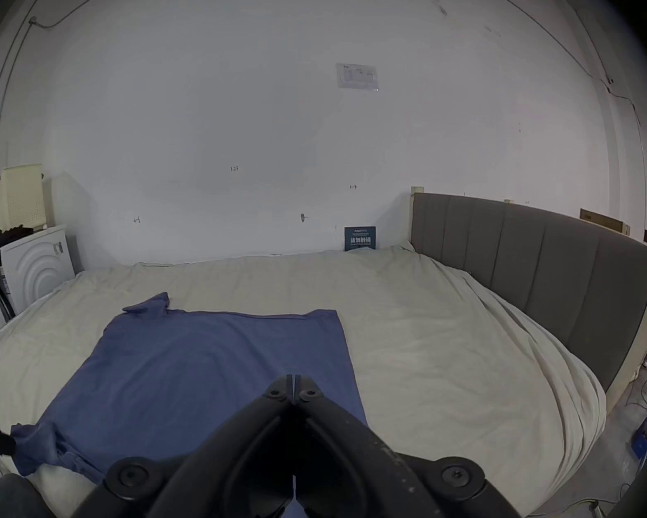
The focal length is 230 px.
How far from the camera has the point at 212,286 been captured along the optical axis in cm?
75.9

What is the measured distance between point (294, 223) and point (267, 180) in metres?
0.267

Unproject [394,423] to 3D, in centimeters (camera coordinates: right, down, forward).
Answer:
(11.3, 24.2, 28.4)

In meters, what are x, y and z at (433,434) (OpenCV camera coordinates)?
(0.170, 0.249, 0.253)

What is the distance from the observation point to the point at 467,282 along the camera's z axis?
668 mm

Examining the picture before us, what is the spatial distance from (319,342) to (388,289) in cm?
32.3

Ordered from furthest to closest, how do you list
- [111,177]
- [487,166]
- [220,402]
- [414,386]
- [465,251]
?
[487,166], [111,177], [465,251], [414,386], [220,402]

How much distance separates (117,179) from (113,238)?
0.376 meters

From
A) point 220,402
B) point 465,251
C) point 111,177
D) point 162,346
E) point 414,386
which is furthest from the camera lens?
point 111,177

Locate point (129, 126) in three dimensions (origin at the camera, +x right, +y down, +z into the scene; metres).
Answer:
(-1.088, -0.807, 0.898)

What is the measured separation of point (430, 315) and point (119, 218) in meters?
1.621

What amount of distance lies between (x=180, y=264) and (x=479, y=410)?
1295 millimetres

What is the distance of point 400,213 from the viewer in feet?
4.180

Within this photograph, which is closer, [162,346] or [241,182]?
[162,346]

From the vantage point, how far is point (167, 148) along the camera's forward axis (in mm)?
992

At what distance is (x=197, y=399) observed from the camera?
11.91 inches

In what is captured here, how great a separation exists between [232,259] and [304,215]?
0.434 meters

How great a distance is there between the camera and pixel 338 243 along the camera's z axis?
4.175 feet

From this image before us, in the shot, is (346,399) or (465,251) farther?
(465,251)

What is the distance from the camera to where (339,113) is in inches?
42.63

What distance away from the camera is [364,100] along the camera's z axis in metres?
1.076

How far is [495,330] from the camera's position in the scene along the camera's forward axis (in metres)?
0.451

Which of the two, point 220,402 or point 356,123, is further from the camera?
point 356,123
